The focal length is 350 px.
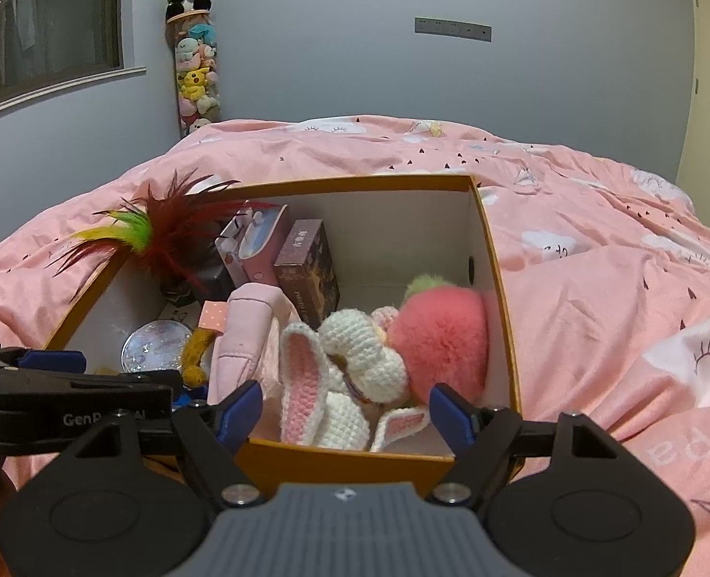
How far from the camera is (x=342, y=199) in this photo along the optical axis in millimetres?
301

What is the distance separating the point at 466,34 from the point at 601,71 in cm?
86.1

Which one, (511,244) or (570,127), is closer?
(511,244)

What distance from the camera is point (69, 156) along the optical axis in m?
1.178

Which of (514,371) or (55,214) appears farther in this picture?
(55,214)

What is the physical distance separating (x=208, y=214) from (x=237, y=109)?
6.991 feet

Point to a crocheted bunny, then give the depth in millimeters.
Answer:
(354, 361), 213 millimeters

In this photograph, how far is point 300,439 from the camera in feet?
0.590

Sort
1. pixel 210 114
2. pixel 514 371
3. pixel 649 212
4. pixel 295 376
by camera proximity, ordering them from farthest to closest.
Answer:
pixel 210 114 → pixel 649 212 → pixel 295 376 → pixel 514 371

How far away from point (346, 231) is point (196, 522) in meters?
0.292

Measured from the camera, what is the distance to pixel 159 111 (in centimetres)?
174.7

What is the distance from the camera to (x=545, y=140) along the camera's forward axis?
71.29 inches

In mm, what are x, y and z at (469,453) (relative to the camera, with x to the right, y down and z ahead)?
(25, 36, 71)

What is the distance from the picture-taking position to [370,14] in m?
1.597

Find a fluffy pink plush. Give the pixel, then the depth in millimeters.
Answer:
(442, 342), 205 millimeters

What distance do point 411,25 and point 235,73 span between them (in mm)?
1094

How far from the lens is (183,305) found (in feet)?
1.074

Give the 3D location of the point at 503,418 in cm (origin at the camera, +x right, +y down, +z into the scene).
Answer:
(4.0, 3.4, 8.6)

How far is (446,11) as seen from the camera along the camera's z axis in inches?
59.98
